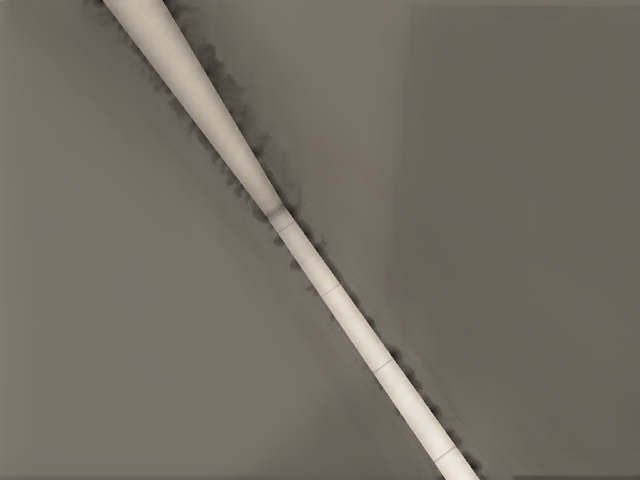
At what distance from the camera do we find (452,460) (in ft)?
3.55

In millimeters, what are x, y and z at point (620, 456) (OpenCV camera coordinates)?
(104, 75, 127)

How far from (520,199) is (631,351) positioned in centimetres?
4.4

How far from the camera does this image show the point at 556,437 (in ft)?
0.58

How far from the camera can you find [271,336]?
15.0 cm

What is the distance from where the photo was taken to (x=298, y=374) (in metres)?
0.15

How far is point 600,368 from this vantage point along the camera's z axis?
4.07 inches

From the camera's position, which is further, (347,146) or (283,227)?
(283,227)

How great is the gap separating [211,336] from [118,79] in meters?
0.19

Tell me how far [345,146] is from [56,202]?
14.8cm

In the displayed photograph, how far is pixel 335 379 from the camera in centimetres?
24.6

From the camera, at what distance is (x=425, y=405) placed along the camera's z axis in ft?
3.73

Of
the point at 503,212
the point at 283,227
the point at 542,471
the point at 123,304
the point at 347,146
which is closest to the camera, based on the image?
the point at 123,304

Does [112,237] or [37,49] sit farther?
[37,49]

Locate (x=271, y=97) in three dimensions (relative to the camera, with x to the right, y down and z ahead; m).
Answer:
(-0.038, -0.113, 0.290)

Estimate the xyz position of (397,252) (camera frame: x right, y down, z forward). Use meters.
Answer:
(0.049, 0.008, 0.234)

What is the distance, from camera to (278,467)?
76 mm

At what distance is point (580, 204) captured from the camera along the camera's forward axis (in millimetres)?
72

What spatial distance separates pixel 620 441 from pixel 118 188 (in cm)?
17.2

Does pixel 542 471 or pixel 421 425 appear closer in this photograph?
pixel 542 471

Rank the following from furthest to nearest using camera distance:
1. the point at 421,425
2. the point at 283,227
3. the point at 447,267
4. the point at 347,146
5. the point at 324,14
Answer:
the point at 283,227 → the point at 421,425 → the point at 347,146 → the point at 447,267 → the point at 324,14

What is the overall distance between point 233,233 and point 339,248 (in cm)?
31.6

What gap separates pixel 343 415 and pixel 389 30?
17.0 centimetres
